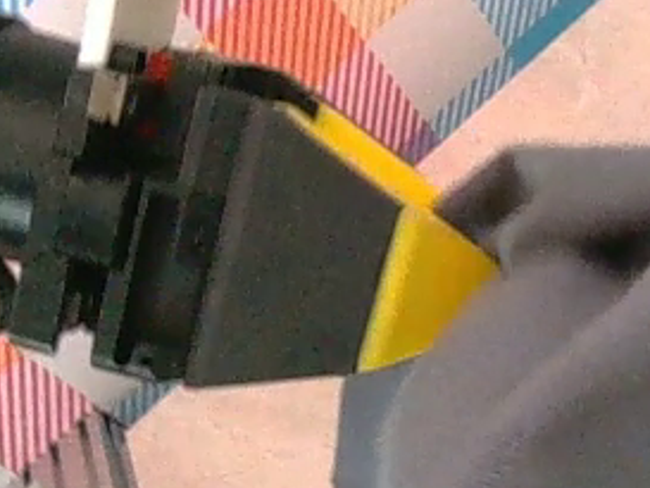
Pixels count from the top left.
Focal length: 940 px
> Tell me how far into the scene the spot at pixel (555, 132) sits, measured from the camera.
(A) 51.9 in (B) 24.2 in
(B)
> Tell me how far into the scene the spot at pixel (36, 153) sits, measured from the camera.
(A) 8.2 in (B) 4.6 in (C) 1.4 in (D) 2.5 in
(A)
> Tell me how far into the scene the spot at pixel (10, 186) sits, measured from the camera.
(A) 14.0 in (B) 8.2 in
(B)
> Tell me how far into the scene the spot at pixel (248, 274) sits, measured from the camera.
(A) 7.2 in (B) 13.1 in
(A)
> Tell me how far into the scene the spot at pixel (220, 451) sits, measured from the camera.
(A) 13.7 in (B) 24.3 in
(B)
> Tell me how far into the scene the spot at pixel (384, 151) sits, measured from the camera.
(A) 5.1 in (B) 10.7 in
(B)
